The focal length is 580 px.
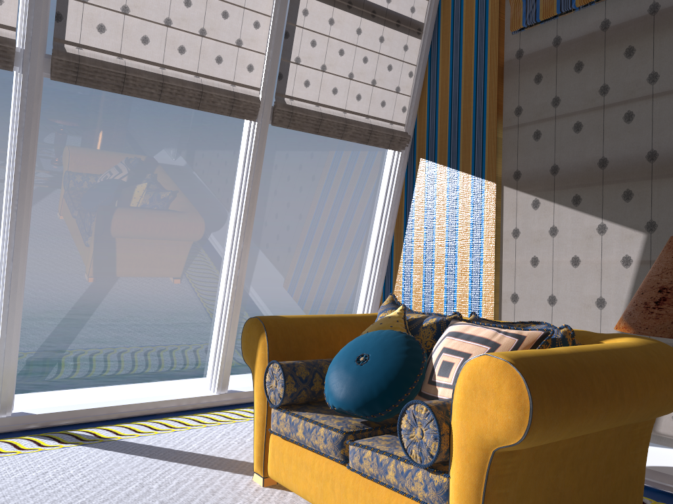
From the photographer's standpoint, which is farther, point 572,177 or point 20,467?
point 572,177

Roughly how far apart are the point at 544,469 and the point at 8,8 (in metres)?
3.52

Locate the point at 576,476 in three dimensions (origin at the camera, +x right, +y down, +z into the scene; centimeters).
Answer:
(77, 74, 197)

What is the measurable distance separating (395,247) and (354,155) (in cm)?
2548

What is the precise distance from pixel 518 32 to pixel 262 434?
11.0 feet

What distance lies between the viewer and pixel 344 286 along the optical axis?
98.7 ft

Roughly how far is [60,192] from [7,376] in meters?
22.2

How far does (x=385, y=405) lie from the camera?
90.2 inches

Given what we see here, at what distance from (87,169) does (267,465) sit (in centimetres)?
2418

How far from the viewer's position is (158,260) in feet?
84.8

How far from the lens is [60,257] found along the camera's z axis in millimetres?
23419

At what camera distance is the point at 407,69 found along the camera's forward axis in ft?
16.2

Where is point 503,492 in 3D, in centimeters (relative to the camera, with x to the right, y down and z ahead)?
(47, 71, 175)

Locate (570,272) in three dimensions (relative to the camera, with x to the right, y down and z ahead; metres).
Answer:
(1.48, 0.10, 3.91)

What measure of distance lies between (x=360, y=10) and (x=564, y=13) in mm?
1512

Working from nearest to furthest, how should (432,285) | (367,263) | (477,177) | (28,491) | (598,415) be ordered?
(598,415)
(28,491)
(477,177)
(432,285)
(367,263)

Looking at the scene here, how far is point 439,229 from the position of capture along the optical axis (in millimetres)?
4832

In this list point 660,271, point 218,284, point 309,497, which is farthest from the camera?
point 218,284

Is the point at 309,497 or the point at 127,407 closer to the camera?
the point at 309,497

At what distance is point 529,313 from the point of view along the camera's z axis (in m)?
4.15

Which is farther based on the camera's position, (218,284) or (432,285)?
(218,284)

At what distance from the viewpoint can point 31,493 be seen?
2.67m

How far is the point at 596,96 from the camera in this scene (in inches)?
150
